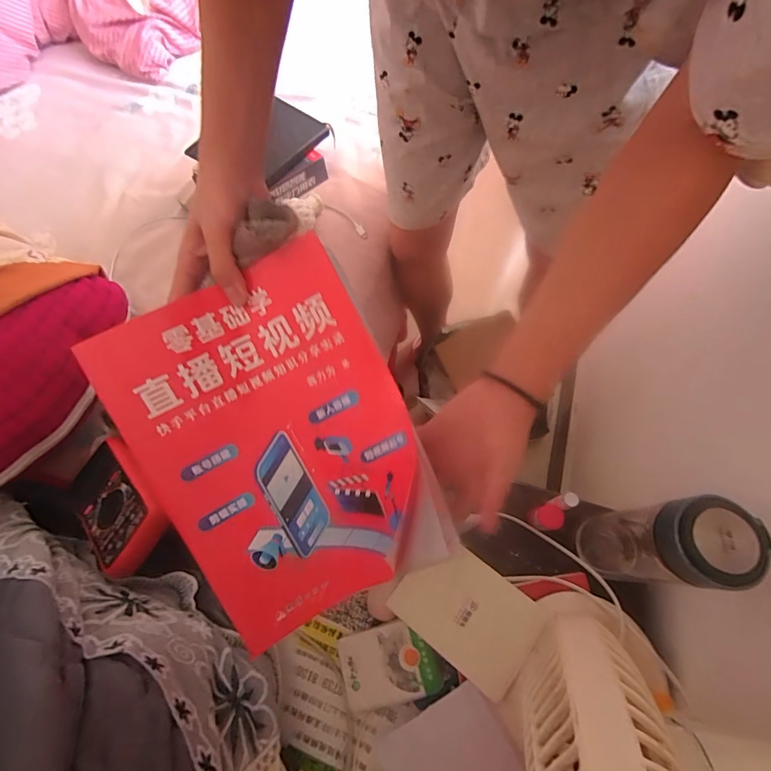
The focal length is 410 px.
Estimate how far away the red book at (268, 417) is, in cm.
33.5
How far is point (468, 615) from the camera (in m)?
0.446
